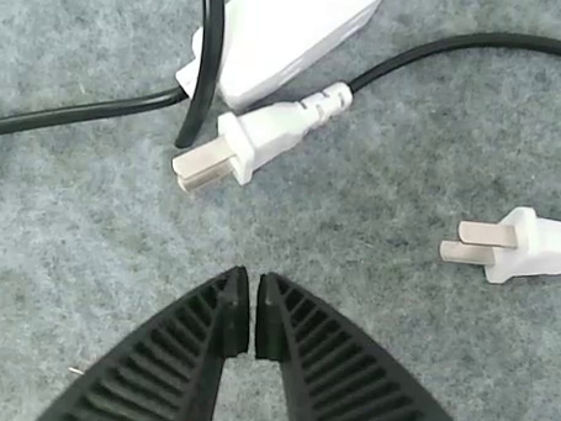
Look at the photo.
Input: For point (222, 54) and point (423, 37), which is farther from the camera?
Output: point (423, 37)
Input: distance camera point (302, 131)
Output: about 15.2 cm
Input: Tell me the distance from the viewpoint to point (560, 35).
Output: about 16.4 cm
